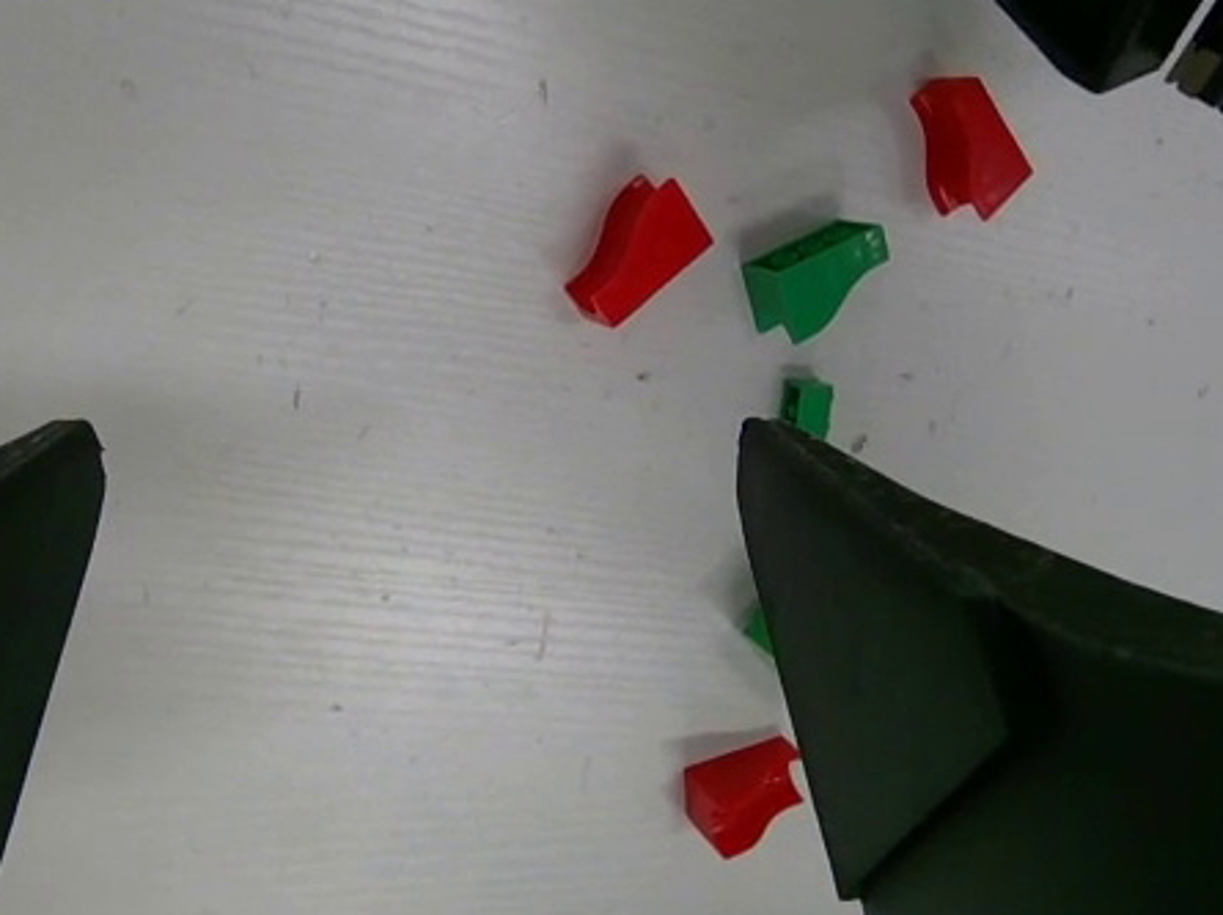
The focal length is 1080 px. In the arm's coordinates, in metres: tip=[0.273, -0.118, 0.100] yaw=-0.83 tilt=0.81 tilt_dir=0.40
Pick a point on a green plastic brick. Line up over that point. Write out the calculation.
Green plastic brick: pixel (795, 289)
Going straight down, the gripper lands at: (290, 347)
Error right in the image ≈ 0.119 m
Error up in the image ≈ 0.009 m
Image right, in the arm's axes = (cos(yaw), sin(yaw)) = (cos(-0.83), sin(-0.83)) = (0.675, -0.738)
Image up, in the arm's axes = (-sin(yaw), cos(yaw)) = (0.738, 0.675)
Move = error right × image right + error up × image up = 0.119 × (0.675, -0.738) + 0.009 × (0.738, 0.675) = (0.087, -0.082) m
Target = tip + move = (0.273, -0.118) + (0.087, -0.082) = (0.360, -0.200) m
Length of the move = √(0.087² + (-0.082)²) = 0.120 m
Lined up to begin with (within 0.02 m)? 0.120 ≥ 0.02, so no
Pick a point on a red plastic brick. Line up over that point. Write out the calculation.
Red plastic brick: pixel (655, 234)
Going straight down, the gripper lands at: (290, 347)
Error right in the image ≈ 0.080 m
Error up in the image ≈ 0.023 m
Image right, in the arm's axes = (cos(yaw), sin(yaw)) = (cos(-0.83), sin(-0.83)) = (0.675, -0.738)
Image up, in the arm's axes = (-sin(yaw), cos(yaw)) = (0.738, 0.675)
Move = error right × image right + error up × image up = 0.080 × (0.675, -0.738) + 0.023 × (0.738, 0.675) = (0.071, -0.044) m
Target = tip + move = (0.273, -0.118) + (0.071, -0.044) = (0.344, -0.162) m
Length of the move = √(0.071² + (-0.044)²) = 0.084 m
Lined up to begin with (within 0.02 m)? 0.084 ≥ 0.02, so no
